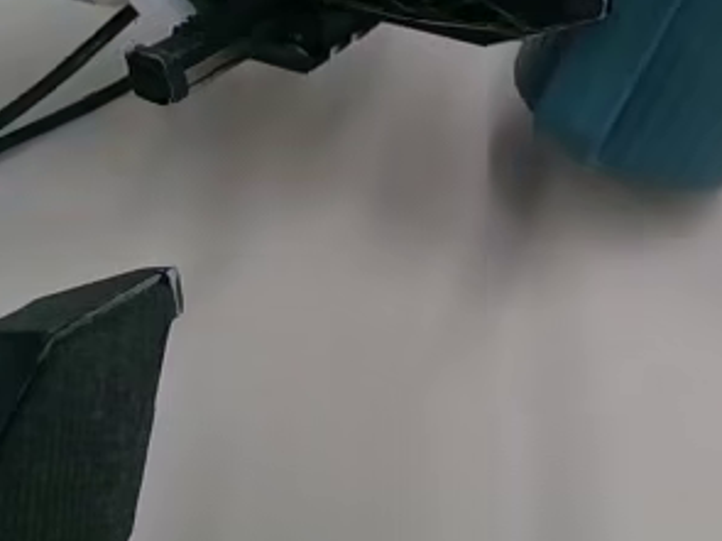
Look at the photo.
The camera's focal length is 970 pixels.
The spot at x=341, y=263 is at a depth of 280 millimetres.
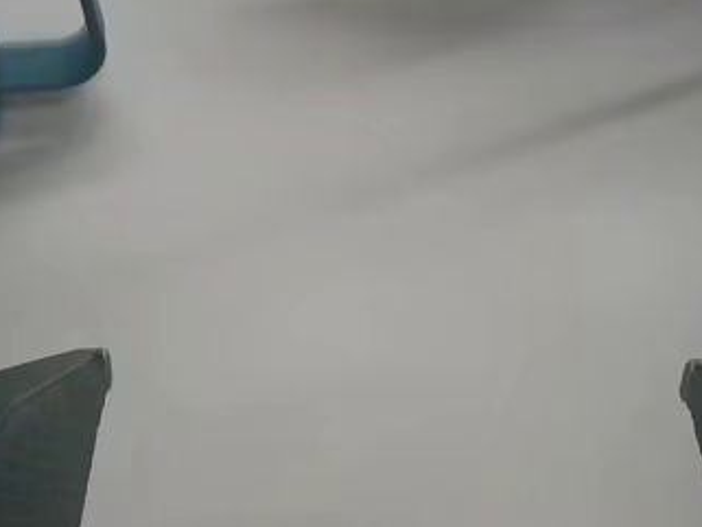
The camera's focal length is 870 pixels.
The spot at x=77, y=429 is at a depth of 89 millimetres.
